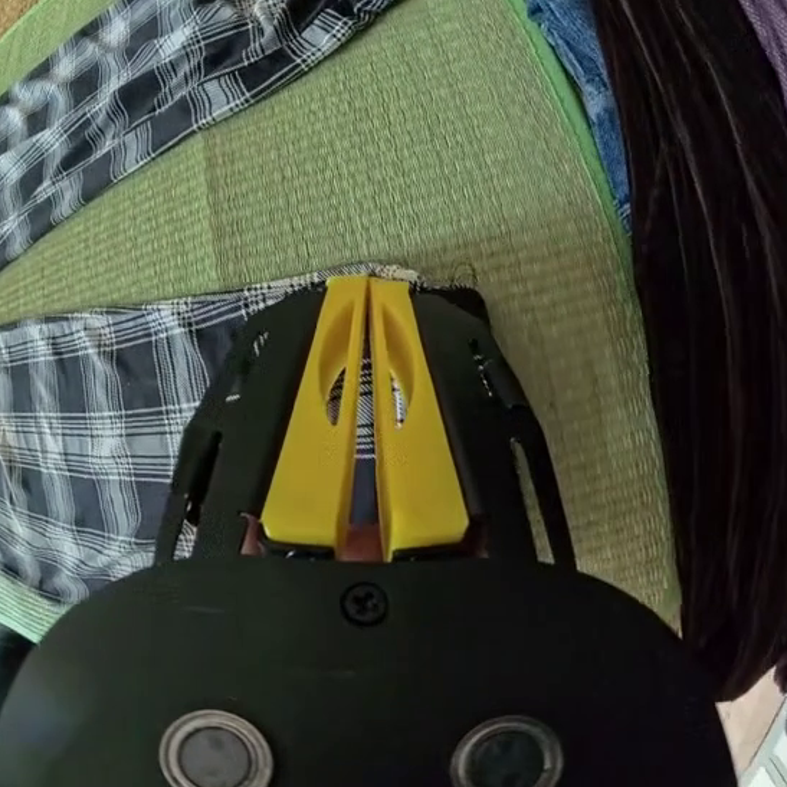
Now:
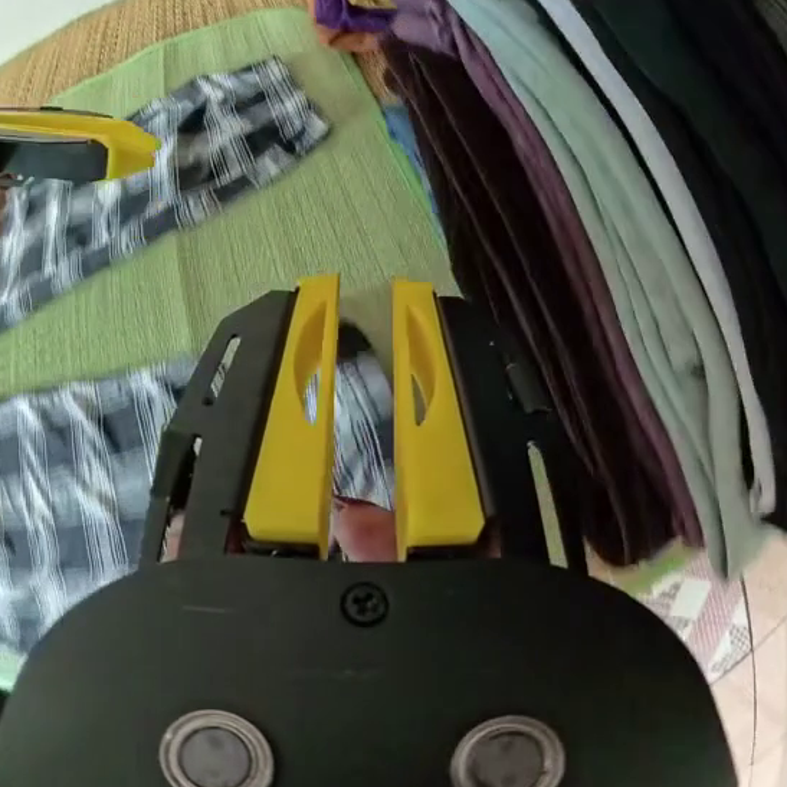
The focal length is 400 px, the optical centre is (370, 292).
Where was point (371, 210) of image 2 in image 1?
[495, 115]
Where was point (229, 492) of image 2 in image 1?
on the gripper
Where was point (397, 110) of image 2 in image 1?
out of view
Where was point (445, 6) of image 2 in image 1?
out of view
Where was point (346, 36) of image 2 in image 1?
out of view
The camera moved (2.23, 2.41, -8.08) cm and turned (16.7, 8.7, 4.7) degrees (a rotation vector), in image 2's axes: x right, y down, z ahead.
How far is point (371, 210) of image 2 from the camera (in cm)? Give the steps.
Match in image 1: (495, 115)
Lens distortion: too large to triangulate
Estimated depth ≈ 25.8 cm
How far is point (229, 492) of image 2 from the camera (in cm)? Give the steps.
Match in image 1: it moves with the camera, so can't triangulate
Estimated depth ≈ 6.2 cm
